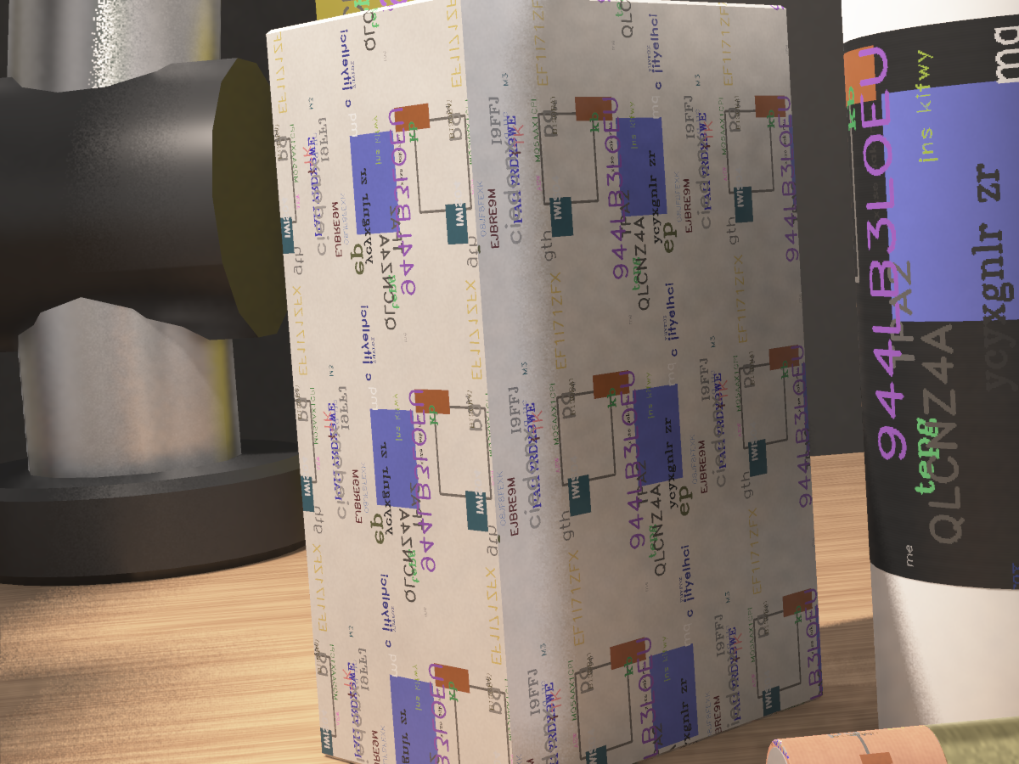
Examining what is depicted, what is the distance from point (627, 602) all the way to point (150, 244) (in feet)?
1.041

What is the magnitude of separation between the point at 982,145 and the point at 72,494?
1.290ft

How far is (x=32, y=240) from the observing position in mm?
664

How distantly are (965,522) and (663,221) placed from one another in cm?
9.1

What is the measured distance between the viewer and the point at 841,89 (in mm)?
1132

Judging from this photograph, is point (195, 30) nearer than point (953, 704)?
No

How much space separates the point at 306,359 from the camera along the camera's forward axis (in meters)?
0.410

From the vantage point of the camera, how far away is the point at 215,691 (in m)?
0.490

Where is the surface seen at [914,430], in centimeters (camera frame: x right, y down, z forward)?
(8.1, 1.0, 37.3)

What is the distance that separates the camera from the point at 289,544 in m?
0.689

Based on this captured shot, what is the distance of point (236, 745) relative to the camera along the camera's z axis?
0.436m

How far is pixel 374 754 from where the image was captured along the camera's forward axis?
0.407 m

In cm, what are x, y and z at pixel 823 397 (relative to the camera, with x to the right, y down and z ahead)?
(19.3, 1.0, 114.7)

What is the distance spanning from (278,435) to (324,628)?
70.9 centimetres

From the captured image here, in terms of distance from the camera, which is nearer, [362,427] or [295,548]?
[362,427]

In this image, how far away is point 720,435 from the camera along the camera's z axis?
415 mm

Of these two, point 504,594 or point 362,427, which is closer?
point 504,594
